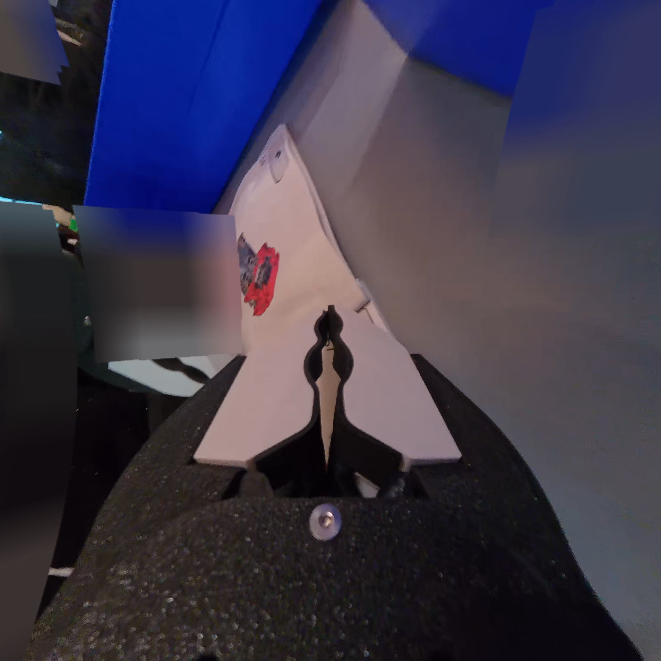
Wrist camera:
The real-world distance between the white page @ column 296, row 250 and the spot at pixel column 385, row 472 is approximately 0.152 m.
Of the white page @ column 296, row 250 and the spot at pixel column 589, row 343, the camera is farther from the white page @ column 296, row 250.
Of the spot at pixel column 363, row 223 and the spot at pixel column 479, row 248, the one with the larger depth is the spot at pixel column 363, row 223.
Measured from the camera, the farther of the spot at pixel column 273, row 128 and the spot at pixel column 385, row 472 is the spot at pixel column 273, row 128.
